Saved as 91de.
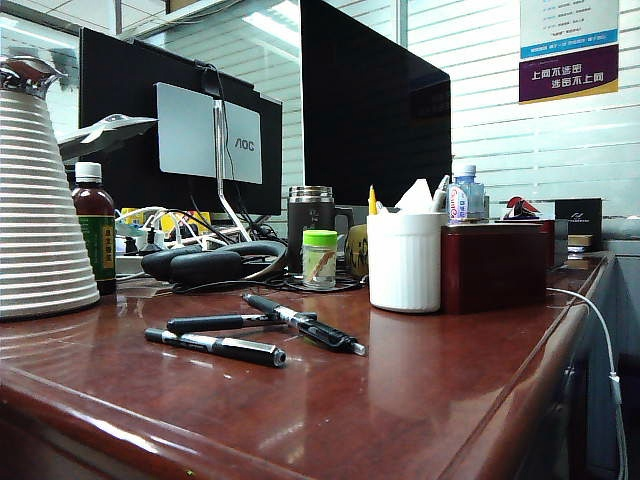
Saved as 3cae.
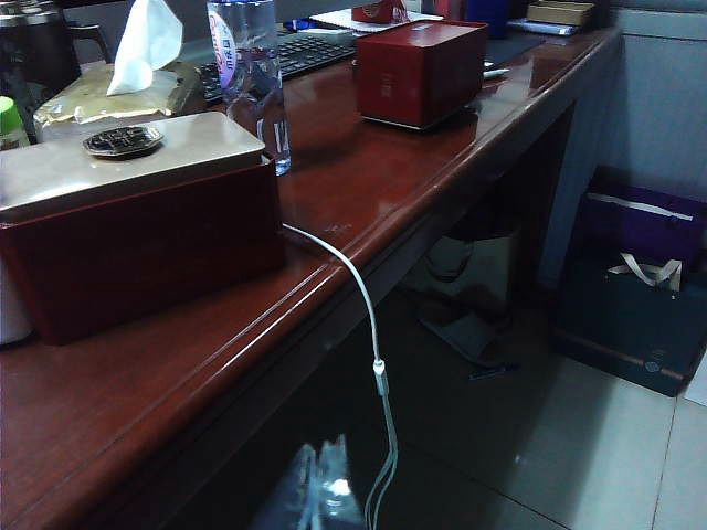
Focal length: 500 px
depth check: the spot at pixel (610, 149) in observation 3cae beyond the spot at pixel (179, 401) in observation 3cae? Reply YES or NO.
YES
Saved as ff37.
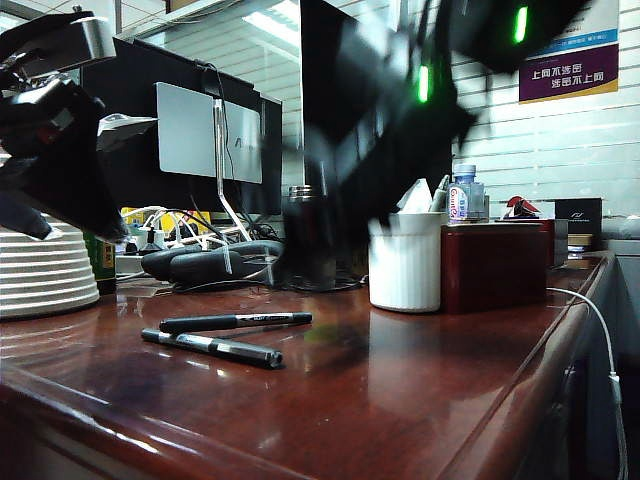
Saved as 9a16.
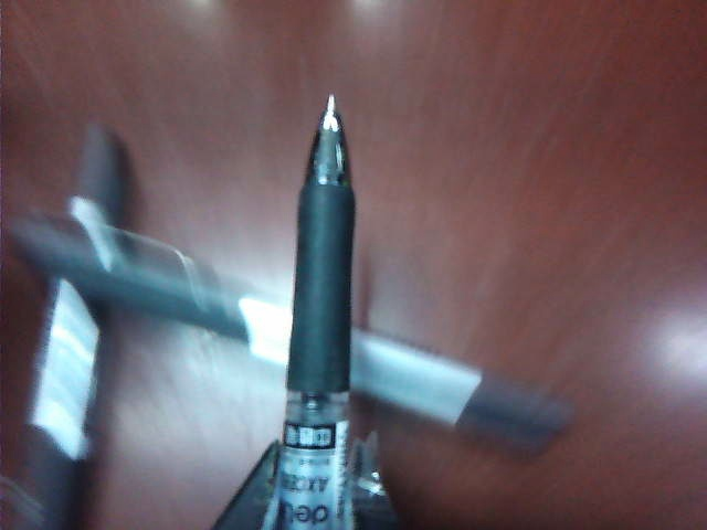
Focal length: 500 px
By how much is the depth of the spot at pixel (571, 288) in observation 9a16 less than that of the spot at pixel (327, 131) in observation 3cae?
0.448 metres
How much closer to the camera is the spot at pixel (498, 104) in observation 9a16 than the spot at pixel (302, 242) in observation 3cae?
0.224 metres
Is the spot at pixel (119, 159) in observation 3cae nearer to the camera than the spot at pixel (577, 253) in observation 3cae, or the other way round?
the spot at pixel (119, 159) in observation 3cae
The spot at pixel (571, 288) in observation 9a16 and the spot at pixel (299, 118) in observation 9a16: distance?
0.099 metres
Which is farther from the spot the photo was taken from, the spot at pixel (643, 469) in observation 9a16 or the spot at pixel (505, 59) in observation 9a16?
the spot at pixel (505, 59) in observation 9a16
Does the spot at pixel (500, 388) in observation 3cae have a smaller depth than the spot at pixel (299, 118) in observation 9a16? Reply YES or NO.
NO
